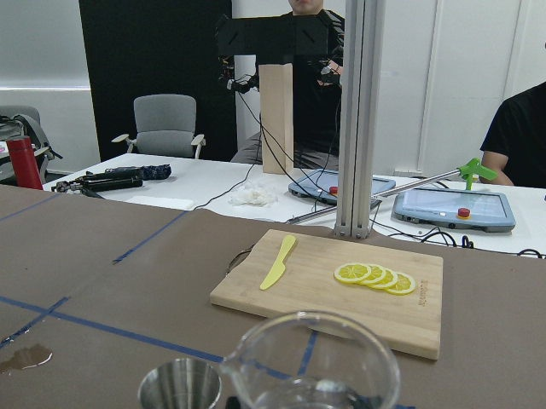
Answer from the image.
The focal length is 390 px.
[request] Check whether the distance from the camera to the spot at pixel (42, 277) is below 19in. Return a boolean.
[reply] false
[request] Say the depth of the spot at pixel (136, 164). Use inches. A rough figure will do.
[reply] 64in
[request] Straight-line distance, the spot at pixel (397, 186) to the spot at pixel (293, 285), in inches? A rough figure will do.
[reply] 30in
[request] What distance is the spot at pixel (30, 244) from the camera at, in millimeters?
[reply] 810mm
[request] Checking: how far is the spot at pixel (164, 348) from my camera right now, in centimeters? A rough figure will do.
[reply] 53cm
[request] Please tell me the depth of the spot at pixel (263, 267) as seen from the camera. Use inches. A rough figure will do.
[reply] 26in
